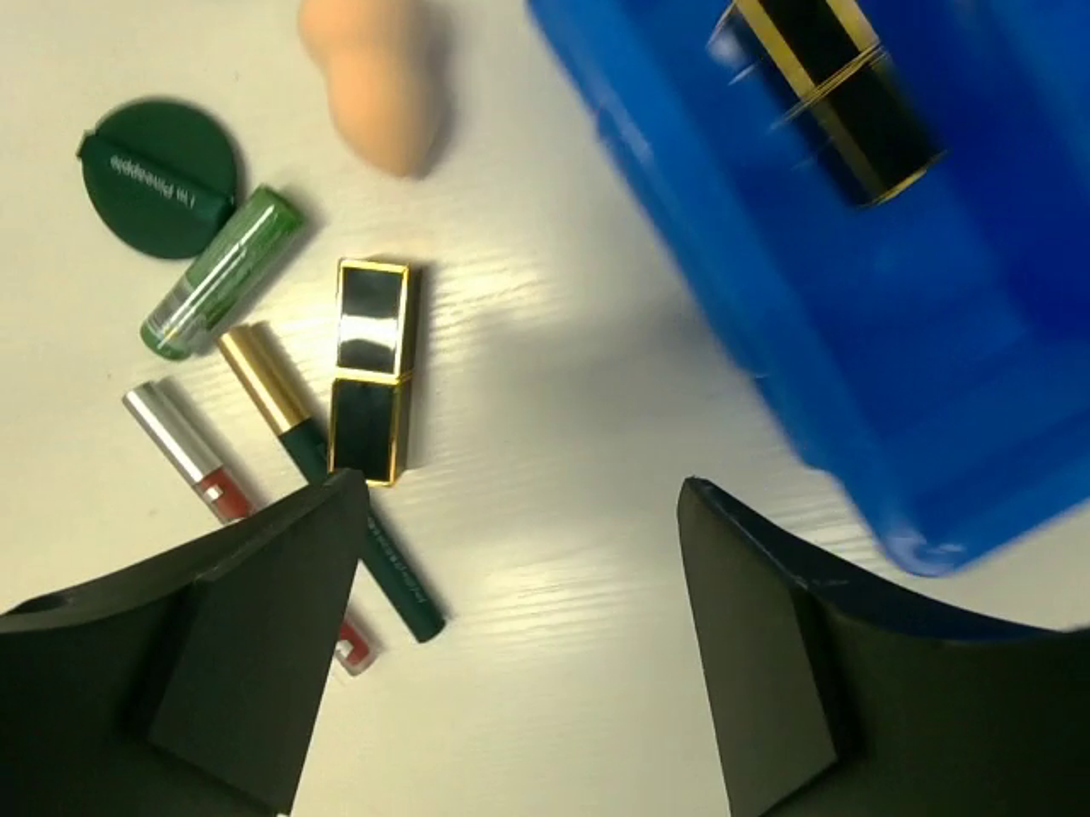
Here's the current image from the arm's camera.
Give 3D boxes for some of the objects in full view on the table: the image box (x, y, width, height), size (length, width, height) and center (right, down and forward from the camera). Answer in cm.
- beige makeup sponge: [325, 48, 114, 129]; [3.2, 3.0, 3.1]; [-4.7, -8.9, 20.7] cm

